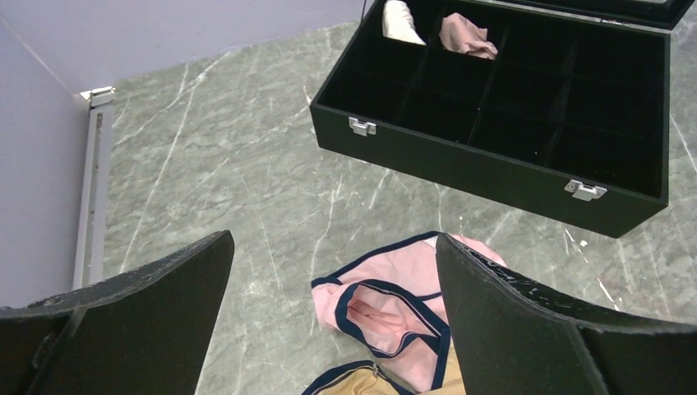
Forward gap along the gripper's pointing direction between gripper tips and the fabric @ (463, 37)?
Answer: 37.5 cm
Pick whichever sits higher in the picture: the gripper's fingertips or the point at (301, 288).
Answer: The gripper's fingertips
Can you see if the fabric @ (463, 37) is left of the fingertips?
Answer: No
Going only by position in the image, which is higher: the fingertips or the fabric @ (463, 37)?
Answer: The fabric @ (463, 37)
